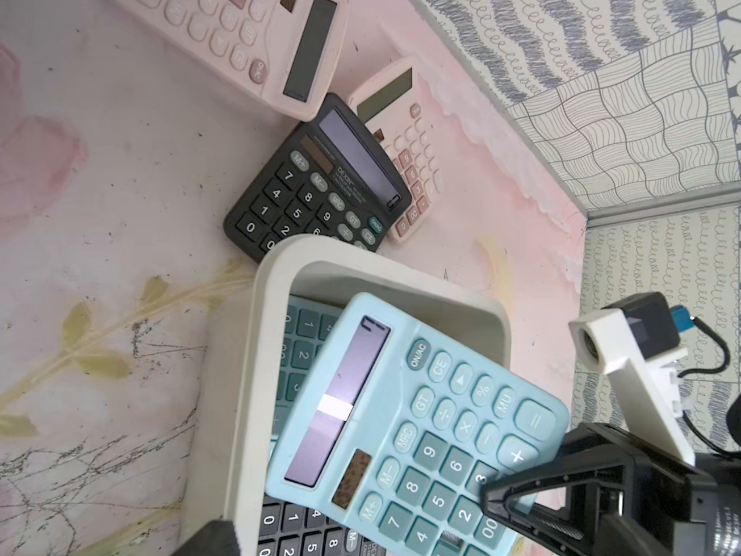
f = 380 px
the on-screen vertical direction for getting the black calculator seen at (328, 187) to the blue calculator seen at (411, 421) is down
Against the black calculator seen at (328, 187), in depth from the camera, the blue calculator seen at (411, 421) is closer.
